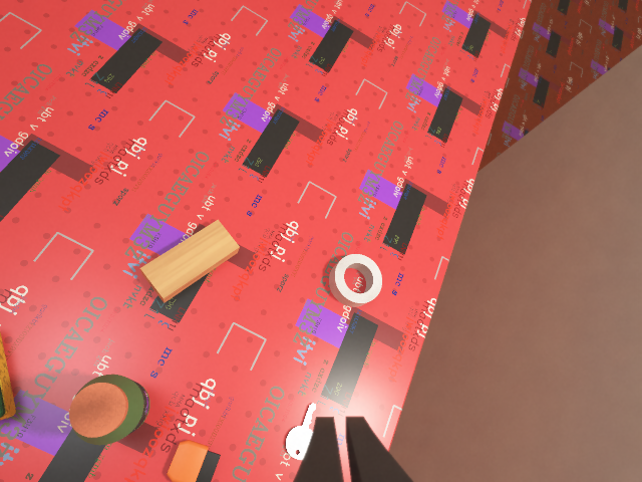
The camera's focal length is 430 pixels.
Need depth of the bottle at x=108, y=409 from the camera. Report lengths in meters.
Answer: 0.253 meters
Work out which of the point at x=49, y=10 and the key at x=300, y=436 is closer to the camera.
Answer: the key at x=300, y=436
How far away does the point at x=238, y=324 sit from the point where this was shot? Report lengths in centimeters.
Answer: 40.4 centimeters
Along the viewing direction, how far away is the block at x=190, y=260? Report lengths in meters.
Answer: 0.393 meters
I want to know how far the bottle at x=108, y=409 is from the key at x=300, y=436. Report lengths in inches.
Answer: 7.3 inches
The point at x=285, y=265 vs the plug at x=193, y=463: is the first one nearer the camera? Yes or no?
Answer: no
